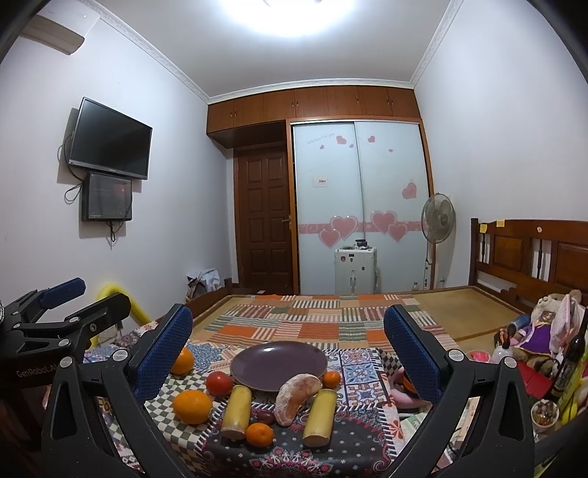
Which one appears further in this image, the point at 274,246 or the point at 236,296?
the point at 274,246

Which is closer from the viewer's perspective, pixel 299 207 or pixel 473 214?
pixel 473 214

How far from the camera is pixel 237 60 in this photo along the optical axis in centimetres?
169.3

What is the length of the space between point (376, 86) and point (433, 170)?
1170mm

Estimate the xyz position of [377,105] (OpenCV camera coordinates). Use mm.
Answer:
(1009, -1552, 2059)

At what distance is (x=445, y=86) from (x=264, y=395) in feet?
7.868

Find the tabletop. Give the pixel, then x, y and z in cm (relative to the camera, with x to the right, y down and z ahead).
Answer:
[362,371], at (15.0, 25.3, 38.4)

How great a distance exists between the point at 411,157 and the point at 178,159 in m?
2.394

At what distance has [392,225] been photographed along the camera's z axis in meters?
2.153

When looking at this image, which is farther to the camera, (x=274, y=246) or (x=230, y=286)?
(x=274, y=246)

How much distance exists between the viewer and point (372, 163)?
2152 millimetres

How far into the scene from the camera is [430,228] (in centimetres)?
159.8

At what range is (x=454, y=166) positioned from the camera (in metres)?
1.523

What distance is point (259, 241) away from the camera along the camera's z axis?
3059mm

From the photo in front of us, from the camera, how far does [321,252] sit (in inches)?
91.77

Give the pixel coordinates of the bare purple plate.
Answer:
[279, 364]

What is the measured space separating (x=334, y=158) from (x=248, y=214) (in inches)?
55.54

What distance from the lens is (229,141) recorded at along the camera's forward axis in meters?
2.789

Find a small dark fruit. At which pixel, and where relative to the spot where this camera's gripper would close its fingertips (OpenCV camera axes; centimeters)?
[265,416], offset (-3.2, 21.7, 13.5)

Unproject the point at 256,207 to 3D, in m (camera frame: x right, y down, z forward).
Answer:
(-0.417, -0.503, 3.038)
